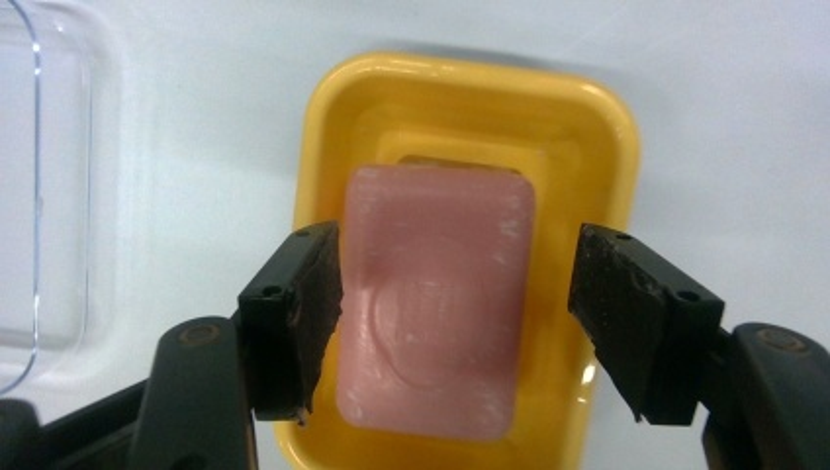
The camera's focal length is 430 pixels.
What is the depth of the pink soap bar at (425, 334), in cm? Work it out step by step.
True size: about 7.6 cm
Edge pixels: (415, 433), (443, 166)
Apparent size = sqrt((443 - 415)^2 + (433 - 166)^2) = 268 px
Depth = focal length * true size / apparent size = 430 * 7.6 / 268 = 12.2 cm
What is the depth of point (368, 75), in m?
0.115
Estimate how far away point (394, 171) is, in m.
0.114
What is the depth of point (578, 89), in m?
0.111
